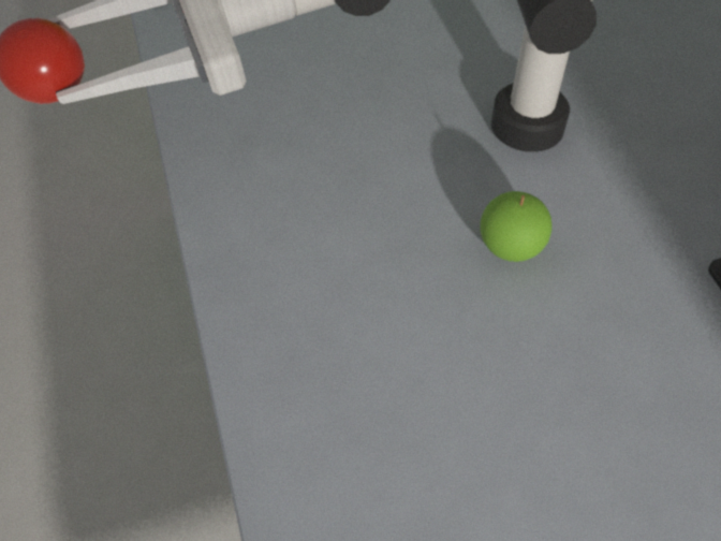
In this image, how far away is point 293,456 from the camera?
55.5 centimetres

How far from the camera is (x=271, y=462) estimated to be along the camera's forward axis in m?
0.553

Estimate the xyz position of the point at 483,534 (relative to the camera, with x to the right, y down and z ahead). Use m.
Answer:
(0.086, 0.185, 0.519)

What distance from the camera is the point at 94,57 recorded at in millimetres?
2065

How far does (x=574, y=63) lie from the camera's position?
0.822 meters

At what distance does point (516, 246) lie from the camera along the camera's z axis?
622 millimetres

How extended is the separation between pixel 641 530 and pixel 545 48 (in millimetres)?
398

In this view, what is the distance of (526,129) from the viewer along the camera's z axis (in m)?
0.714

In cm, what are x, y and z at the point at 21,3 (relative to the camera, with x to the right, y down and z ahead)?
(-99.0, -78.1, 221.4)

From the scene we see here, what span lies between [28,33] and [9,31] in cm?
1.8

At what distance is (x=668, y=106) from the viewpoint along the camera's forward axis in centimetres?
77.9

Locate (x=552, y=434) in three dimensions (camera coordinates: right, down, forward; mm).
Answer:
(146, 125, 562)

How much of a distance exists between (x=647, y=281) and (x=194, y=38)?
444 mm

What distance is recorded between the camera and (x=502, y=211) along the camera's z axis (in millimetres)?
624

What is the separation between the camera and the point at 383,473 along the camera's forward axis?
54.6cm
